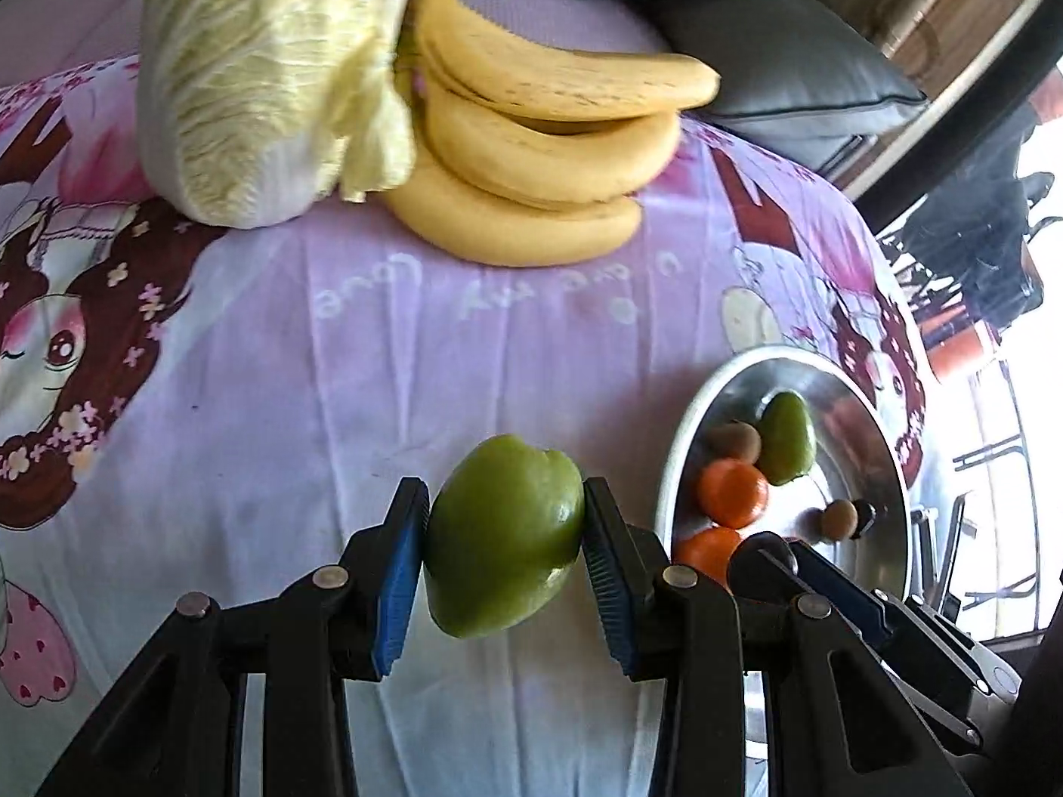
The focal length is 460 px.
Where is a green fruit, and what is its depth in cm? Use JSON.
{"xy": [502, 536], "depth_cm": 9.5}
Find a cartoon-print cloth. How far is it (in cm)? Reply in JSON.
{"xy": [142, 406], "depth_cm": 15.8}
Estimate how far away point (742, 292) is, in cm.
27.6
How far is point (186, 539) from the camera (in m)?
0.14
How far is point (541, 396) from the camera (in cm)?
21.0
